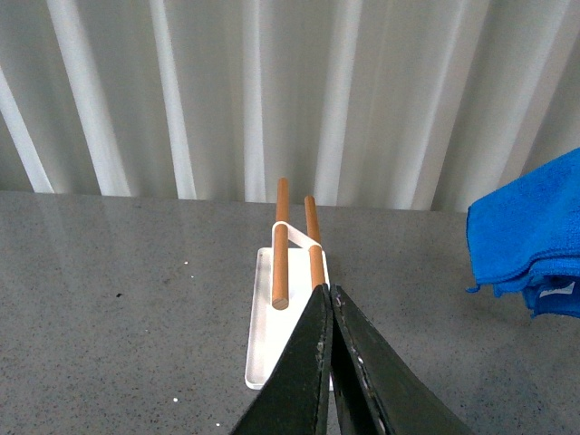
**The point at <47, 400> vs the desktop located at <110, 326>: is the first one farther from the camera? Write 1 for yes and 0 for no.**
0

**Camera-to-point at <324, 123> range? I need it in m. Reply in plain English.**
I'd estimate 0.661 m.

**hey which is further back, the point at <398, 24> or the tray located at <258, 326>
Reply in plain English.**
It's the point at <398, 24>.

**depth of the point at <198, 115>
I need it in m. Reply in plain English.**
0.654 m.

